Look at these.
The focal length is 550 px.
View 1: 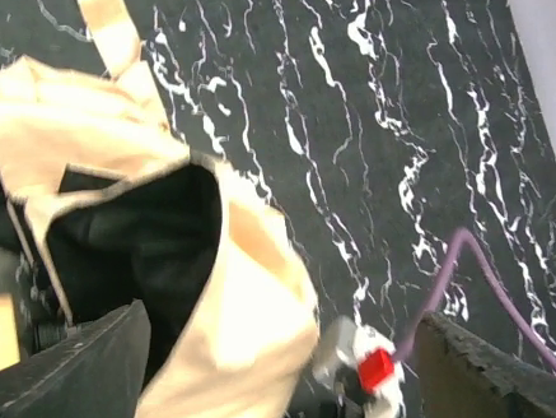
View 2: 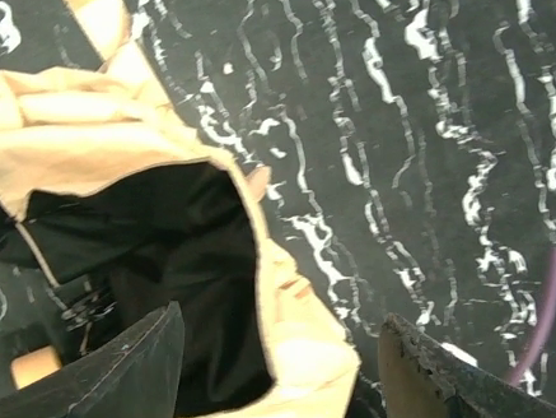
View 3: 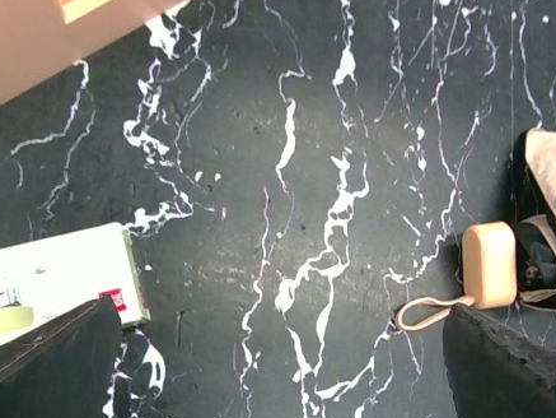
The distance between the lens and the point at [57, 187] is 33.2 centimeters.
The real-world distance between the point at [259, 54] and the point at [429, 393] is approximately 24.7 centimeters.
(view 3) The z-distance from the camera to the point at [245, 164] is 35.5 centimeters.
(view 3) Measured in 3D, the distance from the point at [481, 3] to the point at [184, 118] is 23.9 centimeters.
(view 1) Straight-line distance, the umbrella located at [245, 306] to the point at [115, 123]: 16.8 centimeters.
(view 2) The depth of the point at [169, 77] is 37.4 centimeters.
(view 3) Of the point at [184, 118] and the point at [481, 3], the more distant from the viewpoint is the point at [481, 3].
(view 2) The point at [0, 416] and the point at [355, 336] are 37.9 centimeters apart.
